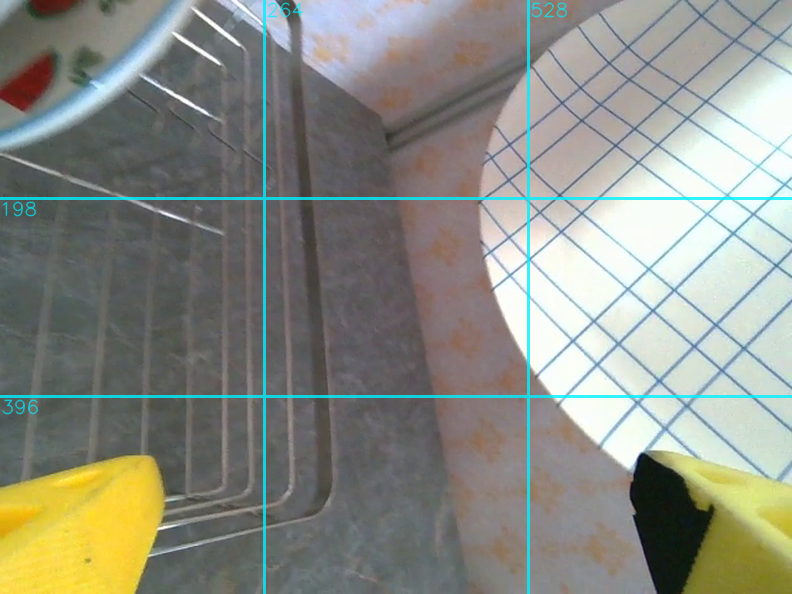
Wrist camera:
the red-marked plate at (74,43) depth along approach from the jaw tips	0.17 m
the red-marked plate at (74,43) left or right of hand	left
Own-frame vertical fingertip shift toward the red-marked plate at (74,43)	up
